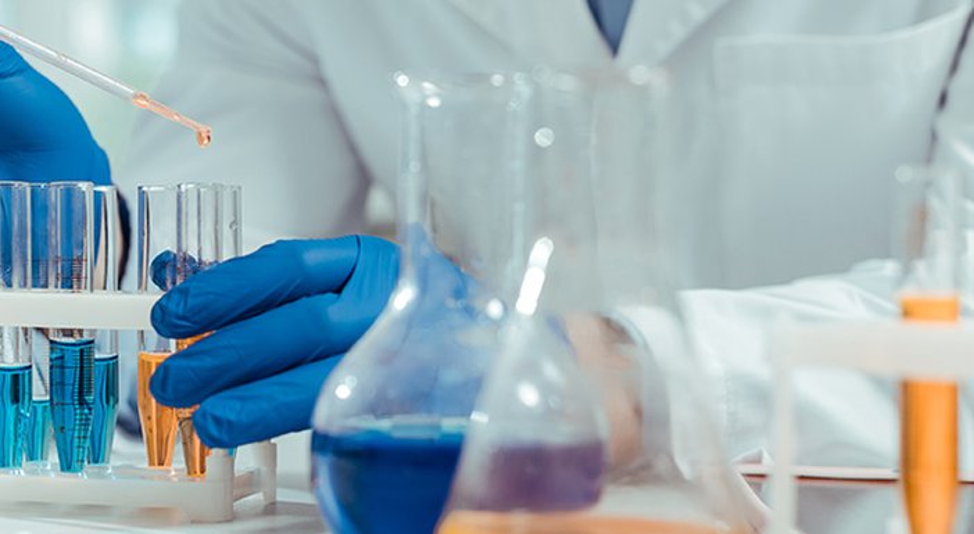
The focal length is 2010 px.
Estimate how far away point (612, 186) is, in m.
0.50
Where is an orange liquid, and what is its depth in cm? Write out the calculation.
Pixel: (188, 429)
Endpoints: (185, 339), (194, 476)
Apparent size = sqrt((194 - 185)^2 + (476 - 339)^2) = 137 px
Physical size ≈ 4.8 cm
Distance = focal length * physical size / apparent size = 2010 * 4.8 / 137 = 70.4 cm
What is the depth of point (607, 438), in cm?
49.1
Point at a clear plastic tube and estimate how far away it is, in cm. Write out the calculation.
Pixel: (72, 340)
Endpoints: (70, 182), (72, 470)
Apparent size = sqrt((72 - 70)^2 + (470 - 182)^2) = 288 px
Physical size ≈ 10.0 cm
Distance = focal length * physical size / apparent size = 2010 * 10.0 / 288 = 69.8 cm
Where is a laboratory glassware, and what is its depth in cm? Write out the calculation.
Pixel: (192, 261)
Endpoints: (189, 475), (206, 183)
Apparent size = sqrt((206 - 189)^2 + (475 - 183)^2) = 292 px
Physical size ≈ 10.1 cm
Distance = focal length * physical size / apparent size = 2010 * 10.1 / 292 = 69.5 cm
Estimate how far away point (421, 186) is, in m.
0.54
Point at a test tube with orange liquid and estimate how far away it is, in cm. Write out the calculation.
Pixel: (164, 267)
Endpoints: (164, 463), (189, 183)
Apparent size = sqrt((189 - 164)^2 + (463 - 183)^2) = 281 px
Physical size ≈ 9.7 cm
Distance = focal length * physical size / apparent size = 2010 * 9.7 / 281 = 69.4 cm
